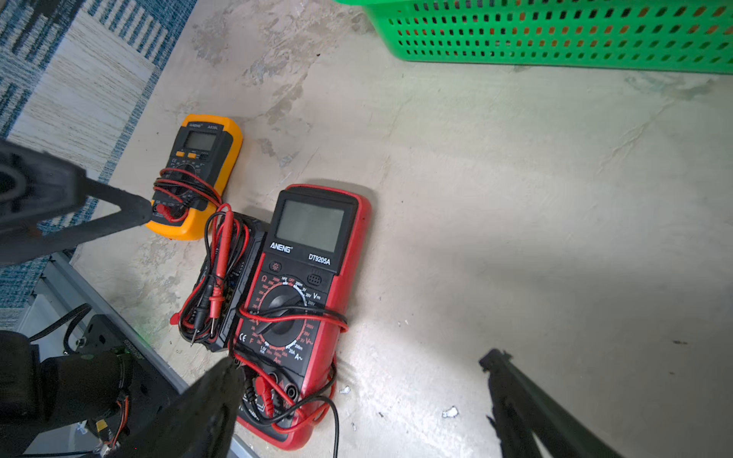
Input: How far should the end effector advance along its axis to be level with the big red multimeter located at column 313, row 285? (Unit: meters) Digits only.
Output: 0.10
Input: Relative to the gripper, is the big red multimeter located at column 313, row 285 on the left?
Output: yes
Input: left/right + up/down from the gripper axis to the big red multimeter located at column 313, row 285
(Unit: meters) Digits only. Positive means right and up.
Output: (-0.04, -0.04)
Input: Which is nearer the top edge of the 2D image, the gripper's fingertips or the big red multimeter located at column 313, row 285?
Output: the big red multimeter located at column 313, row 285
